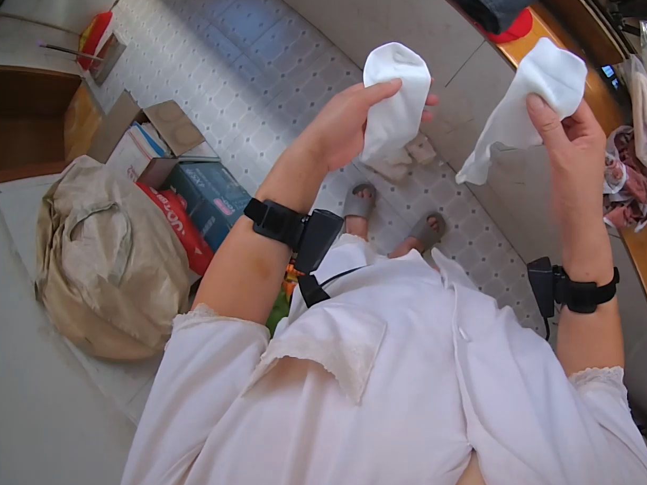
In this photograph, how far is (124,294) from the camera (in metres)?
0.641

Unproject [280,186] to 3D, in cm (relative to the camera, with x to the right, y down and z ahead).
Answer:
(-4.6, -5.9, 33.7)

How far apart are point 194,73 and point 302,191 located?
4.651 feet

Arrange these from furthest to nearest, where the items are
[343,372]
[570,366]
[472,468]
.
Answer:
[570,366], [343,372], [472,468]

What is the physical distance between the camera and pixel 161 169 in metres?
1.039

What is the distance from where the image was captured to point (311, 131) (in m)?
0.329

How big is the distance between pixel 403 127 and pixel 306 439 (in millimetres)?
362

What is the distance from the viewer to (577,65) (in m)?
0.191

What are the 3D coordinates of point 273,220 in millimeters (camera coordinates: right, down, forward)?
(-52, -23, 332)

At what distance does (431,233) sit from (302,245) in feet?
3.412

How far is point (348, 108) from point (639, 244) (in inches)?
20.98

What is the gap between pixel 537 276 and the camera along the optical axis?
304mm

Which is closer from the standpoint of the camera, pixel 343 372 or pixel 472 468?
pixel 472 468

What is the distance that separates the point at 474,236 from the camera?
1288 millimetres

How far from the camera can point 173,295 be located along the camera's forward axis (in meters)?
0.676

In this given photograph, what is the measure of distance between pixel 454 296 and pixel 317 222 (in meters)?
0.163

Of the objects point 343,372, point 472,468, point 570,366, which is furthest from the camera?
point 570,366

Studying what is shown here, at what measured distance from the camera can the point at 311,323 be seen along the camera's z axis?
231mm

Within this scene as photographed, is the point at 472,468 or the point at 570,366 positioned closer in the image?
the point at 472,468

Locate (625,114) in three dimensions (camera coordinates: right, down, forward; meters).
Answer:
(0.488, -0.244, 0.341)

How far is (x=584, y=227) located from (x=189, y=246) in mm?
999

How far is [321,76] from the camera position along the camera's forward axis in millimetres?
1273
